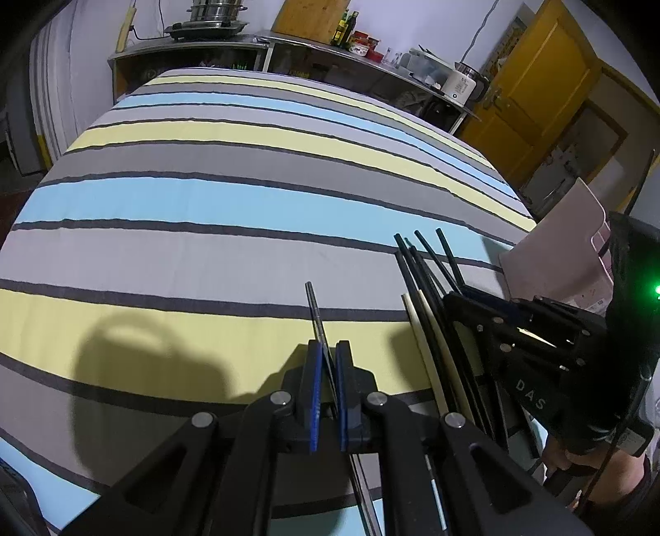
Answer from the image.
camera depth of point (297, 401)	7.8 centimetres
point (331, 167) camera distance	21.1 centimetres
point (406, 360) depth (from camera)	13.9 centimetres
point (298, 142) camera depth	22.0 centimetres
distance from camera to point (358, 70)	101.9 centimetres
